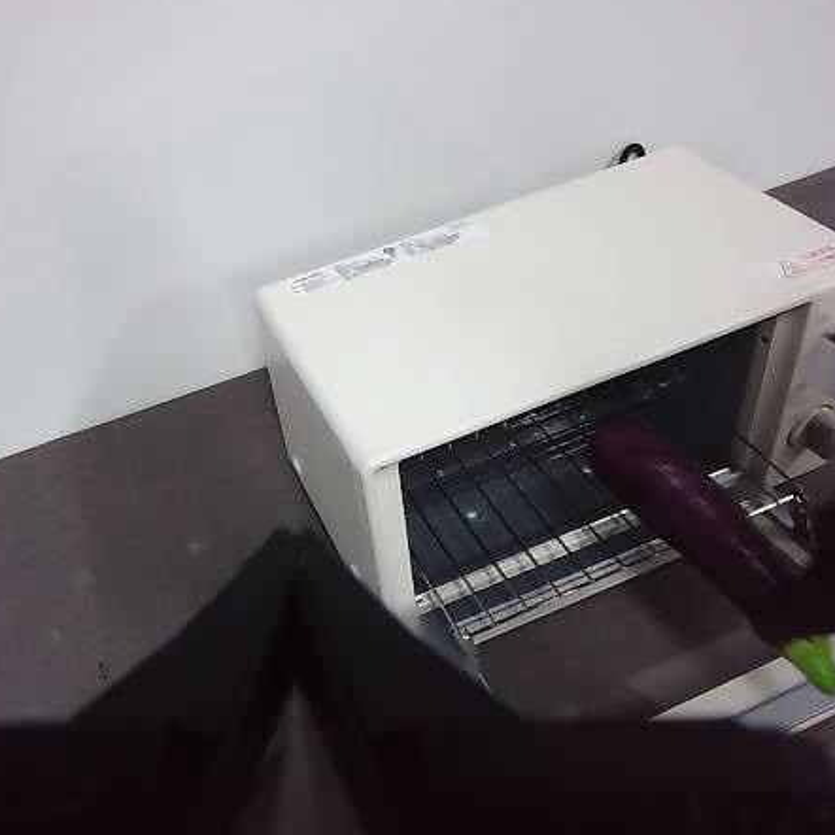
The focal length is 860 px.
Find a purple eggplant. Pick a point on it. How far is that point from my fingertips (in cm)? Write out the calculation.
Where the fingertips would meet: pixel (298, 590), depth ≈ 12.3 cm
Purple eggplant: pixel (716, 545), depth ≈ 47.5 cm
Ahead = object depth − fingertip depth = 47.5 − 12.3 = 35.2 cm
Right of the fingertips ≈ 23.3 cm
Down from the fingertips ≈ 5.9 cm
Total distance = √(ahead² + right² + down²) = √(35.2² + 23.3² + 5.9²) = 42.6 cm
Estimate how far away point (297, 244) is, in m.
0.83
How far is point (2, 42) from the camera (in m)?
0.65
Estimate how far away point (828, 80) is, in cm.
93.3
